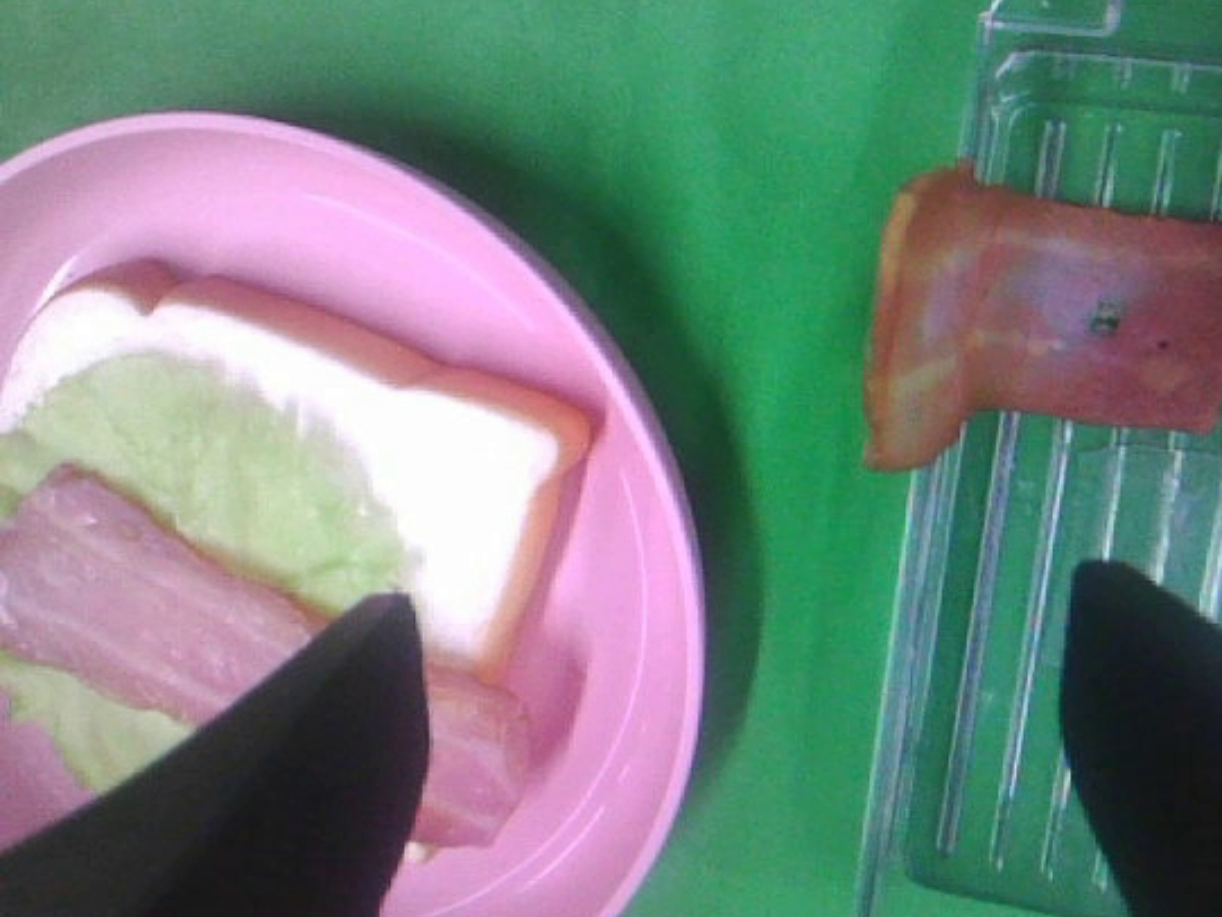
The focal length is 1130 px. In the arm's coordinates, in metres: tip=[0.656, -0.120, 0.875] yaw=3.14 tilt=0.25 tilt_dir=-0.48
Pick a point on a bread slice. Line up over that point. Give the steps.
Bread slice: pixel (464, 452)
Where the gripper would land: (841, 365)
Error right in the image ≈ -0.076 m
Error up in the image ≈ -0.016 m
Image right, in the arm's axes = (cos(yaw), sin(yaw)) = (cos(3.14), sin(3.14)) = (-1.000, 0.002)
Image up, in the arm's axes = (-sin(yaw), cos(yaw)) = (-0.002, -1.000)
Move = error right × image right + error up × image up = -0.076 × (-1.000, 0.002) + (-0.016) × (-0.002, -1.000) = (0.076, 0.016) m
Goal = tip + move = (0.656, -0.120) + (0.076, 0.016) = (0.732, -0.104) m
Distance to move = √(0.076² + 0.016²) = 0.078 m
Lined up already (within 0.02 m)? 0.078 ≥ 0.02, so no
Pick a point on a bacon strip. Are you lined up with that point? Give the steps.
Bacon strip: pixel (107, 599)
Where the gripper would land: (841, 365)
Error right in the image ≈ -0.159 m
Error up in the image ≈ -0.054 m
Image right, in the arm's axes = (cos(yaw), sin(yaw)) = (cos(3.14), sin(3.14)) = (-1.000, 0.002)
Image up, in the arm's axes = (-sin(yaw), cos(yaw)) = (-0.002, -1.000)
Move = error right × image right + error up × image up = -0.159 × (-1.000, 0.002) + (-0.054) × (-0.002, -1.000) = (0.159, 0.054) m
Goal = tip + move = (0.656, -0.120) + (0.159, 0.054) = (0.815, -0.066) m
Distance to move = √(0.159² + 0.054²) = 0.168 m
Lined up (within 0.02 m)? 0.168 ≥ 0.02, so no
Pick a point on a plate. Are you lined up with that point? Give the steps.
Plate: pixel (283, 208)
Where the gripper would land: (841, 365)
Error right in the image ≈ -0.125 m
Error up in the image ≈ 0.031 m
Image right, in the arm's axes = (cos(yaw), sin(yaw)) = (cos(3.14), sin(3.14)) = (-1.000, 0.002)
Image up, in the arm's axes = (-sin(yaw), cos(yaw)) = (-0.002, -1.000)
Move = error right × image right + error up × image up = -0.125 × (-1.000, 0.002) + 0.031 × (-0.002, -1.000) = (0.125, -0.031) m
Goal = tip + move = (0.656, -0.120) + (0.125, -0.031) = (0.781, -0.151) m
Distance to move = √(0.125² + (-0.031)²) = 0.129 m
Lined up (within 0.02 m)? 0.129 ≥ 0.02, so no
